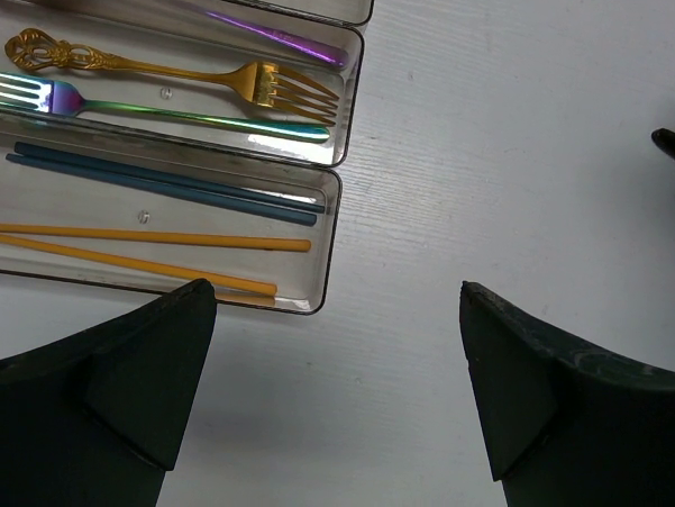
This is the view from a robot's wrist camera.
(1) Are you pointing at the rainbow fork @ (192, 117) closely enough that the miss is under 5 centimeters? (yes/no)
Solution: no
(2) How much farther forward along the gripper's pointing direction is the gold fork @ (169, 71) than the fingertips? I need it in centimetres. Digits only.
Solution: 17.5
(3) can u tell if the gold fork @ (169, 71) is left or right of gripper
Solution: left
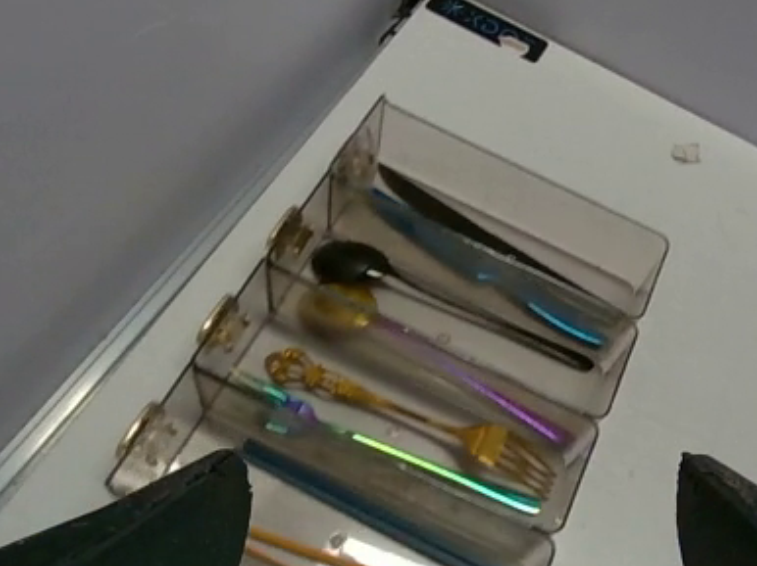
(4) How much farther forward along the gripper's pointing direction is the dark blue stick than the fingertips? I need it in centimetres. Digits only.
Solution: 15.0
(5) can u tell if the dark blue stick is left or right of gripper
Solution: left
